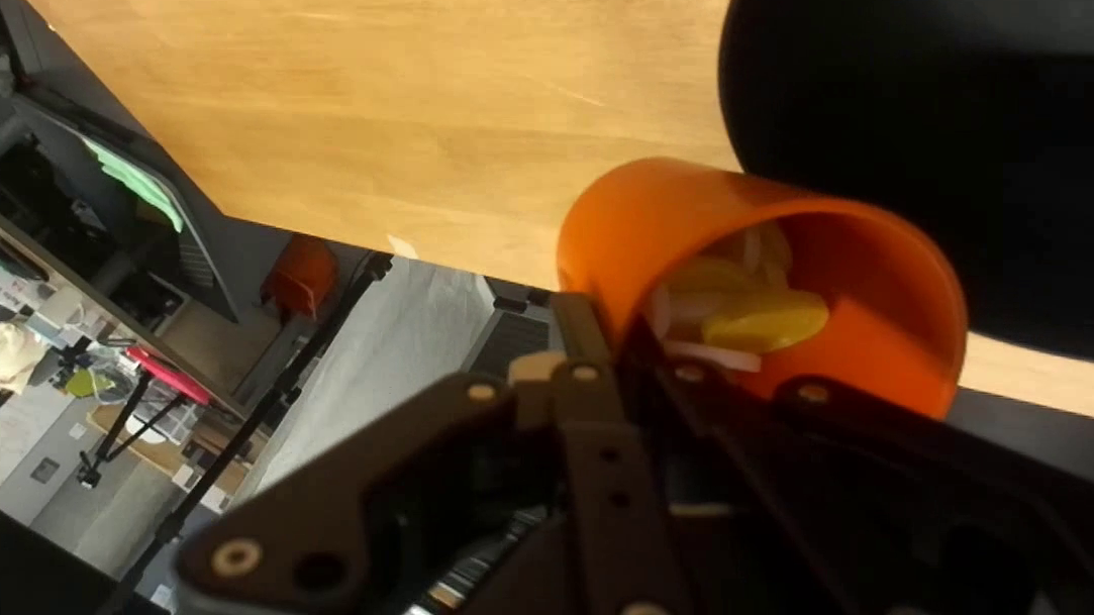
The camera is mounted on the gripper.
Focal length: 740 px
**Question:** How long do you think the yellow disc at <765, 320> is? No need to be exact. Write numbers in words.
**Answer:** Three centimetres

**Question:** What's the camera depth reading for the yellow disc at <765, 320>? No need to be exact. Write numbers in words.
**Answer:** Seventeen centimetres

